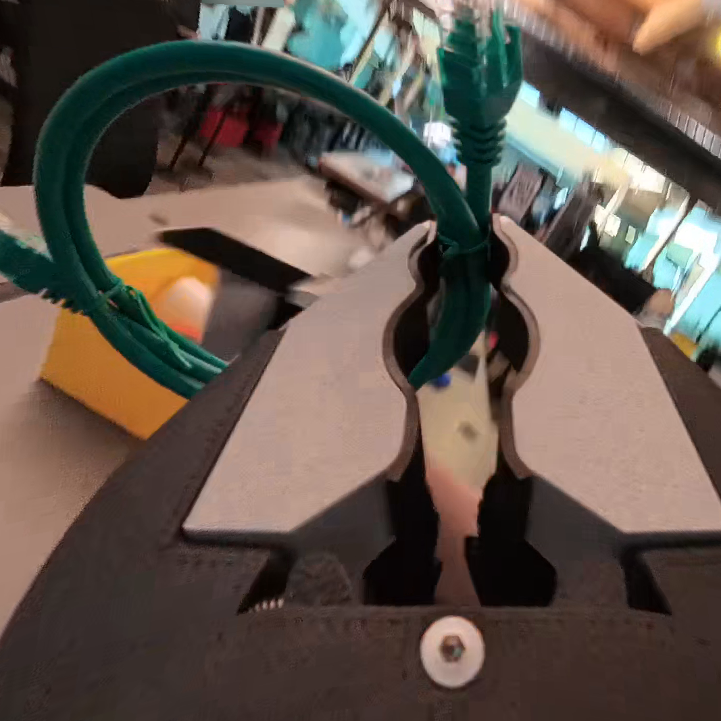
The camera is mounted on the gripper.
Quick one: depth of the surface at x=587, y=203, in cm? 195.5 centimeters
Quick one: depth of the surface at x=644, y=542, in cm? 6.2 centimeters
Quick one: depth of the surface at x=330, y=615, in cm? 5.9 centimeters
